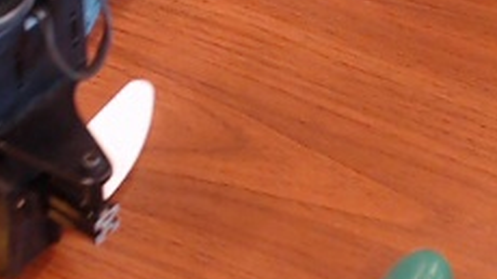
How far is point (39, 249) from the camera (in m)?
0.443
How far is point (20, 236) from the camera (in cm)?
41.3
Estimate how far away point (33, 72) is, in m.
0.398
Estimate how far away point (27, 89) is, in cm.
40.0
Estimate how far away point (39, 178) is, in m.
0.408
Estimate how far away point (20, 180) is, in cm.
40.3
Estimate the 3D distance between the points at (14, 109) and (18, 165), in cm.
1.8
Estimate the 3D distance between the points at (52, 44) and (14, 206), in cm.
5.1
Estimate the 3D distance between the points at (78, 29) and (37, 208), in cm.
5.7
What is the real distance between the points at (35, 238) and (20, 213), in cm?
3.2
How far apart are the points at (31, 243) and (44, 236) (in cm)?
0.6
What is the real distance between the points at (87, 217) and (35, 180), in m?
0.022
